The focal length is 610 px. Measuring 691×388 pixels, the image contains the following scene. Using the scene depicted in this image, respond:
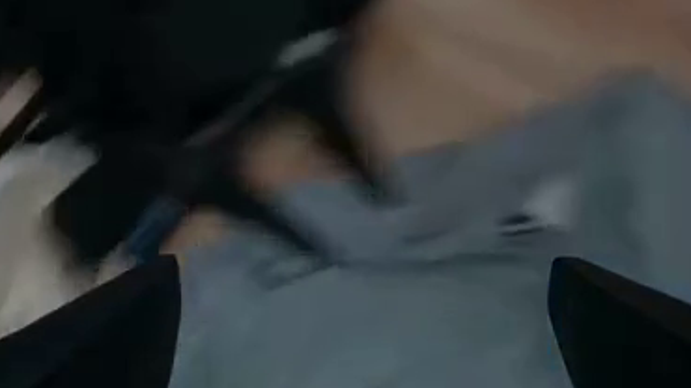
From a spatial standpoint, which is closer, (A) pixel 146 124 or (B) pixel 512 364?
(A) pixel 146 124

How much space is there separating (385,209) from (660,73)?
0.18 m

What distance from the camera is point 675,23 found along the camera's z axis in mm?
363

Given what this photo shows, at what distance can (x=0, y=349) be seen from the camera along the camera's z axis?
0.07 meters

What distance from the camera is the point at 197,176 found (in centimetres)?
24.3

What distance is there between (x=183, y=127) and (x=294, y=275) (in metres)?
0.20

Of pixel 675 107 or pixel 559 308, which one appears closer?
pixel 559 308

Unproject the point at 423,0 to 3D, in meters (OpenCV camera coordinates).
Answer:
(0.060, -0.150, 0.471)

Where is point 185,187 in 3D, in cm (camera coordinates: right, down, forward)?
(-6.5, -0.3, 24.1)

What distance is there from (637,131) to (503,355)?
135 millimetres

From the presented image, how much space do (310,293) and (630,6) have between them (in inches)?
10.77

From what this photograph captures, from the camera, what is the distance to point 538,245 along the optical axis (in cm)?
34.9

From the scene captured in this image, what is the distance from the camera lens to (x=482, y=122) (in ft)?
1.31

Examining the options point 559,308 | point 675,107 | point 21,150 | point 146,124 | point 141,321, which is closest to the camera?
point 141,321

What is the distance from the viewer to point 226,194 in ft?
0.84

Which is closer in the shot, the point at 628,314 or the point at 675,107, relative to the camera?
the point at 628,314

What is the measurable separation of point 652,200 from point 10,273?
1.671 ft

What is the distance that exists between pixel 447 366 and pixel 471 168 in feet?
0.40

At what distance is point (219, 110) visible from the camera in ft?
0.84

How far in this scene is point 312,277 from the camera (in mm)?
416

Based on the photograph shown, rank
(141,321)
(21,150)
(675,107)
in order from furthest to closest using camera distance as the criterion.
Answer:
(21,150) > (675,107) > (141,321)

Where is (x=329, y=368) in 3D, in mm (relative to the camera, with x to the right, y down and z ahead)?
(-11, 109, 382)

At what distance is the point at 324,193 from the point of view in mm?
441
